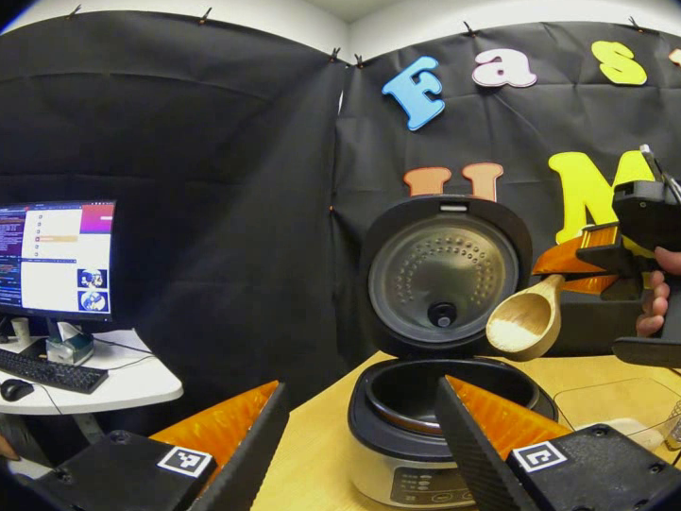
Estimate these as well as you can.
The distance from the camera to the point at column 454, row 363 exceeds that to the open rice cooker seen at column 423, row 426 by 14.3 cm.
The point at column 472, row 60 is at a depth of 76.4 cm.
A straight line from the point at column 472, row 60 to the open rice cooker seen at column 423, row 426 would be 116.1 cm long.
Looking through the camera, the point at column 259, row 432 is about 9.3 cm away.
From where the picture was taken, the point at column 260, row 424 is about 9.8 cm away.
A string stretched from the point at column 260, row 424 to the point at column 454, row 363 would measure 33.1 cm.
